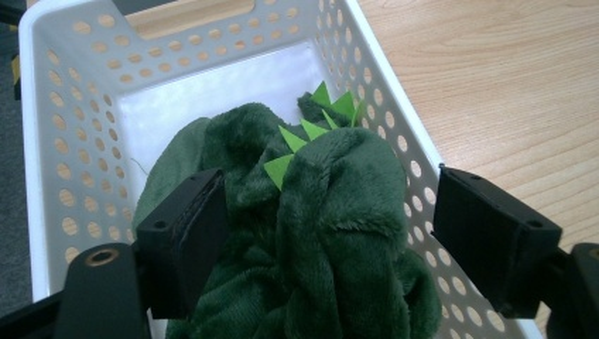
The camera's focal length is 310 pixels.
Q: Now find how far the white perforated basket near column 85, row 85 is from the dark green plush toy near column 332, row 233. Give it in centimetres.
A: 18.4
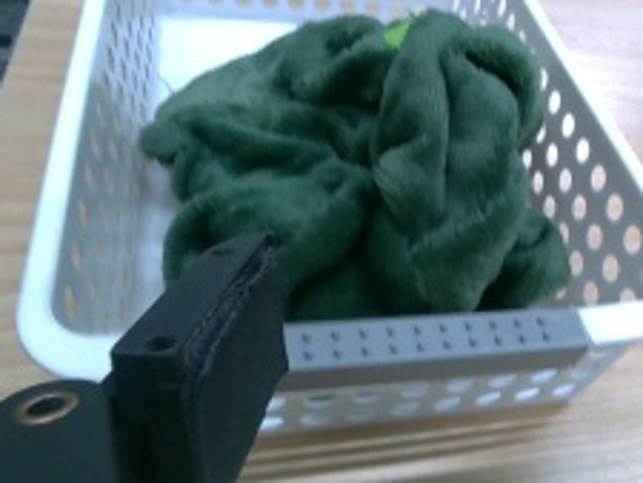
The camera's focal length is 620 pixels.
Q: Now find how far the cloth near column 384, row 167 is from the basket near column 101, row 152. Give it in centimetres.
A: 8.4
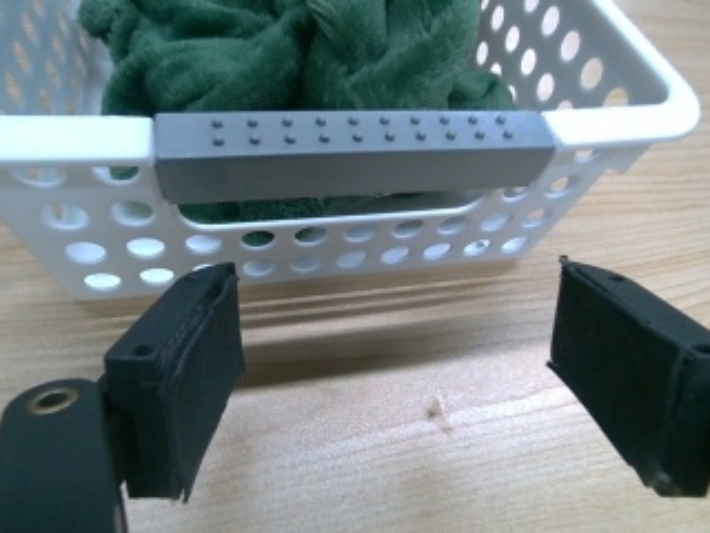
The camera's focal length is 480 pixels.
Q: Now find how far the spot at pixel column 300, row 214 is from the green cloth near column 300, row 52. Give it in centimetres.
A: 4.7
